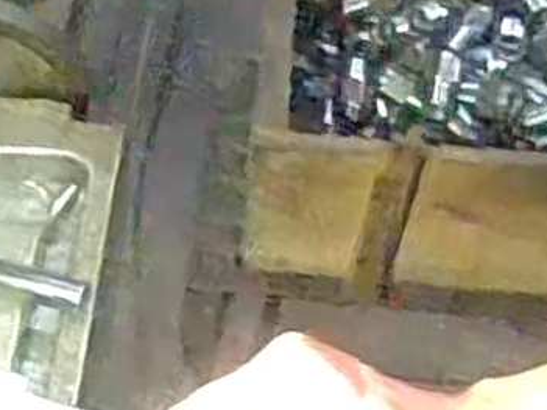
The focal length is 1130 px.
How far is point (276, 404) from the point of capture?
355 mm

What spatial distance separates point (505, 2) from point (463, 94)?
0.239ft

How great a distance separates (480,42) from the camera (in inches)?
29.77

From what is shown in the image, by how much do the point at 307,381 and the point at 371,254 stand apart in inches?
14.72

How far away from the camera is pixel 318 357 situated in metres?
0.356

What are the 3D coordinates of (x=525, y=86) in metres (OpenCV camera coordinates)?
(0.162, -0.077, 0.738)

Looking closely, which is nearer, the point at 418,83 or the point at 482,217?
the point at 482,217

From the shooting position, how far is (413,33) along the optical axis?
76.9 centimetres

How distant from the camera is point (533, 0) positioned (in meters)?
0.752

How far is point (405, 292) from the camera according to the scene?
0.757 metres

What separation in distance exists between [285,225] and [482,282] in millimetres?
137

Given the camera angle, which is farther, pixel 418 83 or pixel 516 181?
pixel 418 83

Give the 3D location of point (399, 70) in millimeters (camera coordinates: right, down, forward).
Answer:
(84, -90, 763)

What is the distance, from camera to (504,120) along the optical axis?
73.3cm

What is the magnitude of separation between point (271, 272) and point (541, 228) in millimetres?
171

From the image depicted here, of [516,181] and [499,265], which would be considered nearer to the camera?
[516,181]

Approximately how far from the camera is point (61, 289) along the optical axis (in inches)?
22.04

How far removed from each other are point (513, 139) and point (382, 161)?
127 millimetres

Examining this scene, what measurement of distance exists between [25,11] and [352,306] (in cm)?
46.0

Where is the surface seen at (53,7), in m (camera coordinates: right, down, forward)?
(-0.205, -0.185, 1.035)

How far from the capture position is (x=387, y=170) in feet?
2.116
